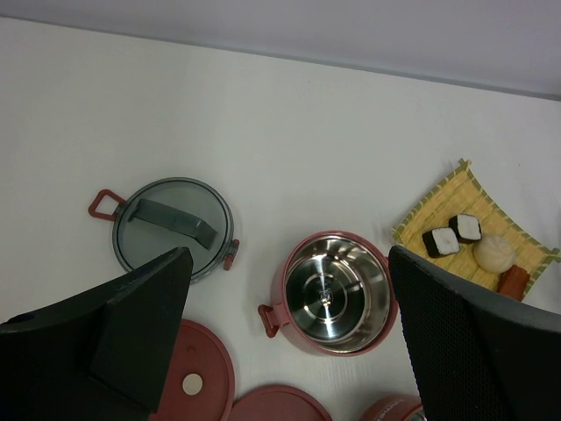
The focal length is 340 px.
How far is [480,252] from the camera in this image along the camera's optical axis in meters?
0.512

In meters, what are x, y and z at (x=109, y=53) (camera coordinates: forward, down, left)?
(0.517, -0.241, 0.268)

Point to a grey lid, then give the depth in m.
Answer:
(173, 225), 0.379 m

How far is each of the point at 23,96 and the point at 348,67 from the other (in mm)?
518

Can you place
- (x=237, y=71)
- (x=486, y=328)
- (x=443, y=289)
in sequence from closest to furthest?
(x=486, y=328) < (x=443, y=289) < (x=237, y=71)

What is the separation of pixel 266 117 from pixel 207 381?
37.6 centimetres

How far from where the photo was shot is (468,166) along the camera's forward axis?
22.25 inches

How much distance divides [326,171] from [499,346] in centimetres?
46.7

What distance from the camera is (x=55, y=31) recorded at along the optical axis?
509 millimetres

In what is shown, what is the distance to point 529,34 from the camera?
606 mm

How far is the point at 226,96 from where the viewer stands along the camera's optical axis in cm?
53.7

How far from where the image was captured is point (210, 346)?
0.389 metres

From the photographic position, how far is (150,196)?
0.432 metres

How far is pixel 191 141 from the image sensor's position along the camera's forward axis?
49.3cm

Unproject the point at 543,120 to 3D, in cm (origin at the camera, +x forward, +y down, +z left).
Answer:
(70.5, -18.8, -53.8)

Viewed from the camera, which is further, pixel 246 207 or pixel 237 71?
pixel 237 71

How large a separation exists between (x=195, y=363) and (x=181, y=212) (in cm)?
16.9
